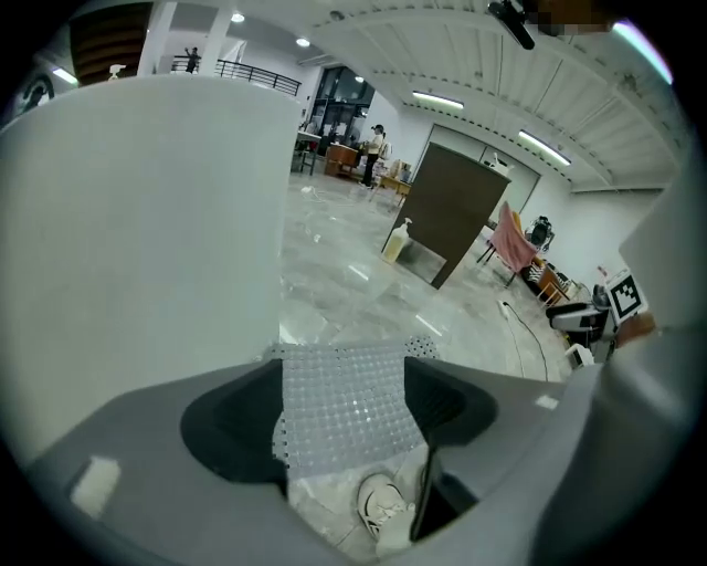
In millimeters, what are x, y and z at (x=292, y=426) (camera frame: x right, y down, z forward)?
(-137, 359, 320)

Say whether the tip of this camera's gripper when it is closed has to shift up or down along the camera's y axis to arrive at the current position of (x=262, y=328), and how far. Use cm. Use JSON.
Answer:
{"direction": "down", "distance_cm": 7.4}

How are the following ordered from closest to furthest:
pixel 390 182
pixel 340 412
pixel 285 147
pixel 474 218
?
pixel 285 147, pixel 340 412, pixel 474 218, pixel 390 182

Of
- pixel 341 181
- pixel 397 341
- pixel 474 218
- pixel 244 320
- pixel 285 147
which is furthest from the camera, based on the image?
pixel 341 181

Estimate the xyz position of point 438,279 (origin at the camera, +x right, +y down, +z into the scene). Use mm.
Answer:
(567, -4, 986)

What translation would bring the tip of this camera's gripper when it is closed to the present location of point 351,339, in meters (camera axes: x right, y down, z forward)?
(0.004, 0.160, 0.461)

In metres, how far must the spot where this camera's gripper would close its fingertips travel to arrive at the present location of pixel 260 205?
0.240

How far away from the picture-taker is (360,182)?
3825 mm

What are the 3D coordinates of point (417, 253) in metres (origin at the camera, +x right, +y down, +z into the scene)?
(0.591, -0.225, 1.374)

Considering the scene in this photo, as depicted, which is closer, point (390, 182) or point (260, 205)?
point (260, 205)

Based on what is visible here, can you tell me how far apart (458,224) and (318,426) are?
3.474 feet

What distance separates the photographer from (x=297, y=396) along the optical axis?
0.382 meters

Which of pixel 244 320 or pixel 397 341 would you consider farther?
pixel 397 341

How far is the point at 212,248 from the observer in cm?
19.3

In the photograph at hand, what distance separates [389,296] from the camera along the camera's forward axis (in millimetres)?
816

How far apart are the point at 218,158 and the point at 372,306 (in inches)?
27.40

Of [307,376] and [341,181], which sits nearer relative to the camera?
[307,376]

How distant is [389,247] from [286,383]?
2.936 ft

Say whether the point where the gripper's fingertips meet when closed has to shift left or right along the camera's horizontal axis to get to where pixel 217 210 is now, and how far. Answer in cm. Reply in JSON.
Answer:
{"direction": "left", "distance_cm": 17.3}

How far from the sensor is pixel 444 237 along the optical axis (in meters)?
0.867

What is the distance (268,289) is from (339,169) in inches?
174.49

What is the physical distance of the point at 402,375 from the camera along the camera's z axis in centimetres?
50.9

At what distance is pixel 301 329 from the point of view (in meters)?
0.544

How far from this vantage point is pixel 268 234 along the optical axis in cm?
26.7

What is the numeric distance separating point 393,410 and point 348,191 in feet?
9.413

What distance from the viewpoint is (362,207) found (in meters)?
2.046

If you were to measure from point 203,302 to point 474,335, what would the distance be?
1.114m
